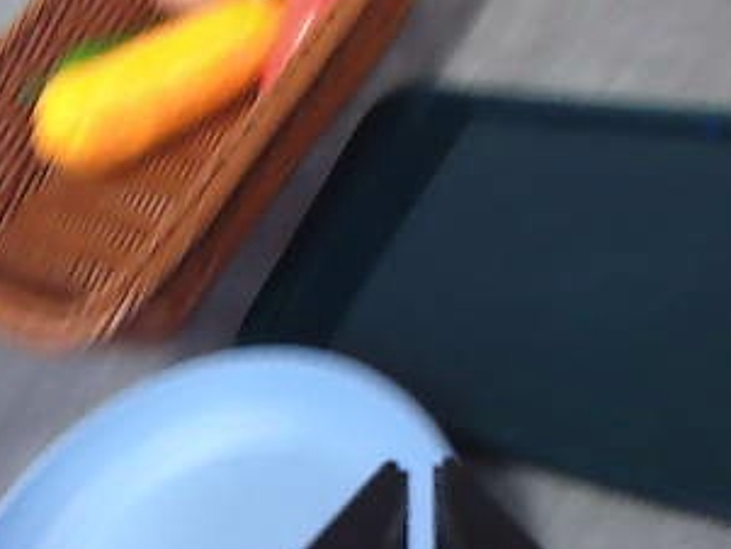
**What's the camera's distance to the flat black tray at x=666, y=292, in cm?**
about 37.6 centimetres

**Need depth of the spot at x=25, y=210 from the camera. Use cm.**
about 54.0 centimetres

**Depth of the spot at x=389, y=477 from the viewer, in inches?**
about 4.6 inches

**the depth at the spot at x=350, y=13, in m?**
about 0.445 metres

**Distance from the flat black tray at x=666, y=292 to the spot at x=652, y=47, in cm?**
about 12.8 centimetres

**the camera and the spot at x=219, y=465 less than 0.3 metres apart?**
no

